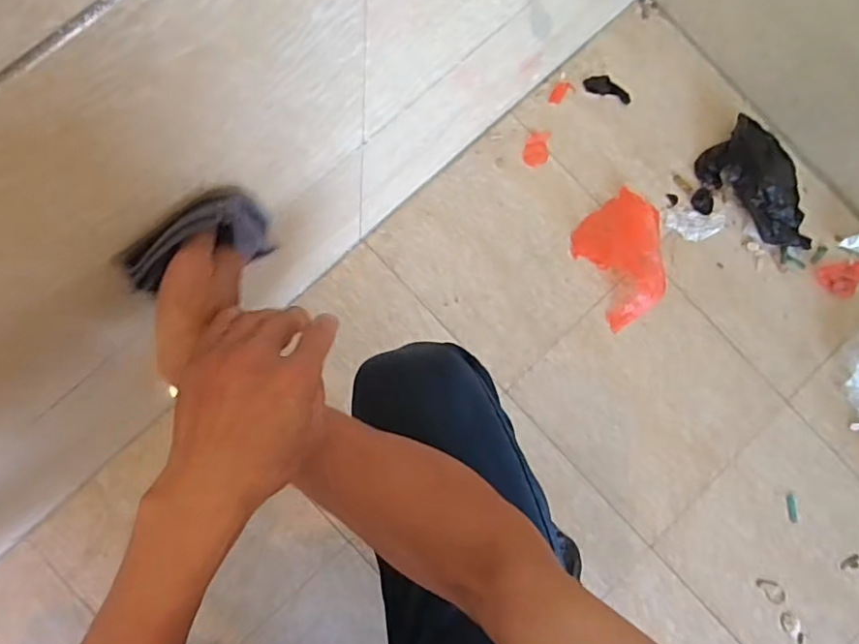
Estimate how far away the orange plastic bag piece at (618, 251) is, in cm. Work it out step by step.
Endpoints: (602, 204), (655, 306)
Actual size ≈ 16.5 cm
Apparent size = sqrt((655 - 602)^2 + (306 - 204)^2) = 115 px
Focal length ≈ 570 px
Distance = focal length * actual size / apparent size = 570 * 16.5 / 115 = 81.8 cm
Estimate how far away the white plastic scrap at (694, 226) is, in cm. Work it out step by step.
Endpoints: (663, 220), (724, 228)
Actual size ≈ 9.2 cm
Apparent size = sqrt((724 - 663)^2 + (228 - 220)^2) = 62 px
Distance = focal length * actual size / apparent size = 570 * 9.2 / 62 = 84.6 cm
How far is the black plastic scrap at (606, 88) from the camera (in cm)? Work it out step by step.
Endpoints: (582, 82), (631, 98)
Actual size ≈ 7.9 cm
Apparent size = sqrt((631 - 582)^2 + (98 - 82)^2) = 52 px
Distance = focal length * actual size / apparent size = 570 * 7.9 / 52 = 86.6 cm
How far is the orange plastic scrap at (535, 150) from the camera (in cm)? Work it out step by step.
Endpoints: (535, 131), (535, 168)
Actual size ≈ 5.4 cm
Apparent size = 168 - 131 = 37 px
Distance = focal length * actual size / apparent size = 570 * 5.4 / 37 = 83.2 cm
